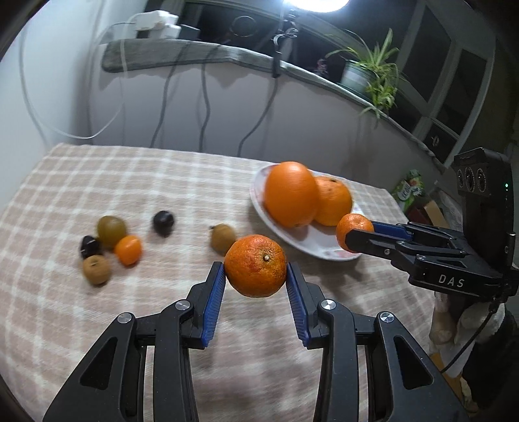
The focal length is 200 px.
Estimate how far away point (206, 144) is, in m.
0.497
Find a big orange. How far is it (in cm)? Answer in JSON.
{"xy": [291, 195], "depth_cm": 19.9}
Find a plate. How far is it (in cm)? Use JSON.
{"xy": [316, 239], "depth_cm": 24.8}
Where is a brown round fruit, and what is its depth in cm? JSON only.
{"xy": [96, 268], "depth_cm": 12.2}
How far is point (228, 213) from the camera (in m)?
0.242
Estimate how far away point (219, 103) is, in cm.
42.2
